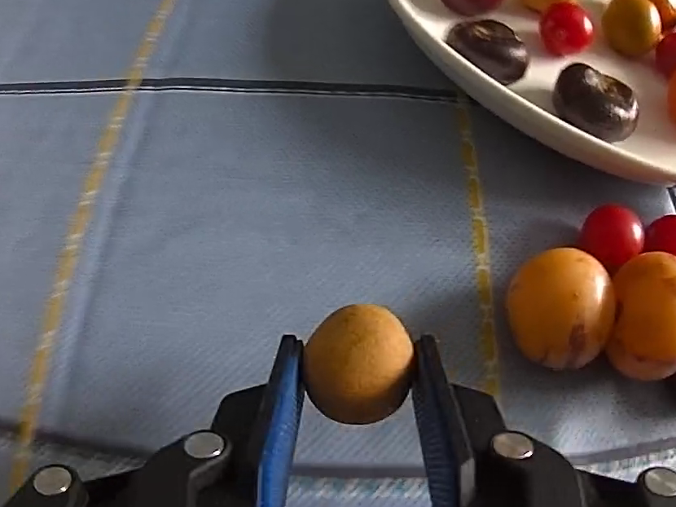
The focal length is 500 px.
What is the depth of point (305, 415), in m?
0.150
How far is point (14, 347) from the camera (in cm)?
14.8
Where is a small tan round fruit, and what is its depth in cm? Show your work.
Position in the image: (361, 351)
Edge pixels: (358, 305), (358, 424)
Span in the image = 424 - 305 = 119 px
Physical span ≈ 2.8 cm
Distance = focal length * physical span / span in the image = 500 * 2.8 / 119 = 11.8 cm
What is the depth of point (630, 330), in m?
0.142
